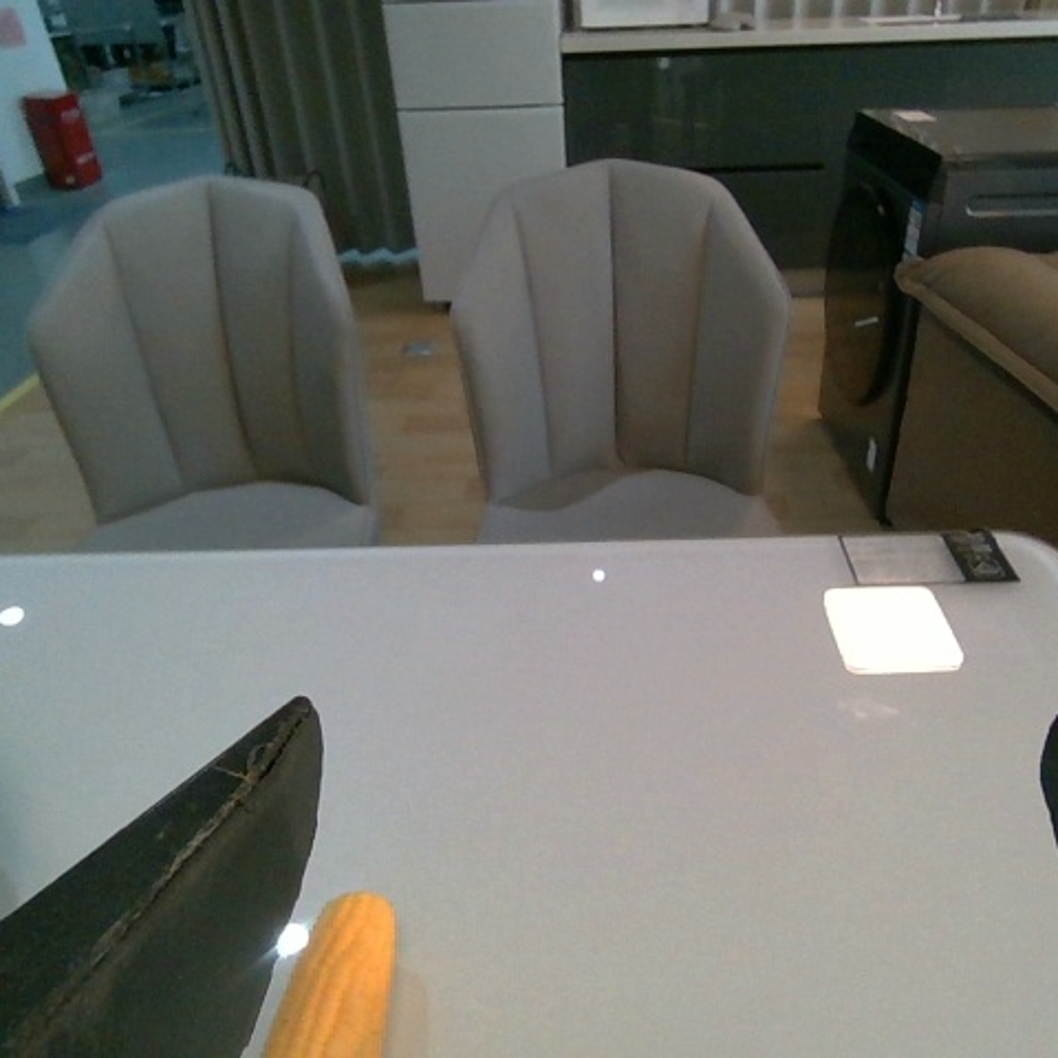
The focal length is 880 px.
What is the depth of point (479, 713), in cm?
61.2
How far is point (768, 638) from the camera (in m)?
0.675
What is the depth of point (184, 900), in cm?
7.2
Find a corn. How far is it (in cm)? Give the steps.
Position in the image: (331, 1015)
Endpoints: (295, 971), (388, 985)
Size in the image = √((388 − 295)² + (985 − 971)²) = 94 px
True size ≈ 4.2 cm
Depth = focal length × true size / size in the image = 880 × 4.2 / 94 = 39.3 cm
